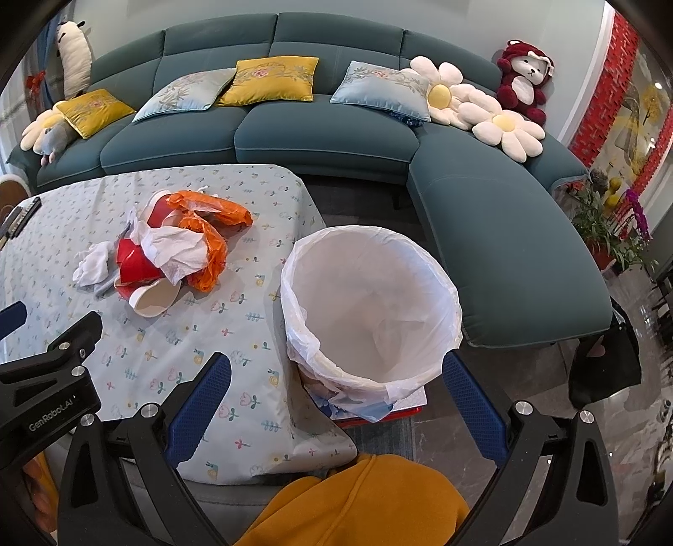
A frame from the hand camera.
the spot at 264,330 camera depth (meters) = 0.31
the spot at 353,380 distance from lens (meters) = 0.26
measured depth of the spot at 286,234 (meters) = 0.41
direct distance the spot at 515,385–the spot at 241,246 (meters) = 1.01
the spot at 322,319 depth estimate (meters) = 0.49
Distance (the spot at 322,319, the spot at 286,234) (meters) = 0.18
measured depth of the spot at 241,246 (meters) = 0.38
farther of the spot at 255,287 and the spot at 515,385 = spot at 515,385
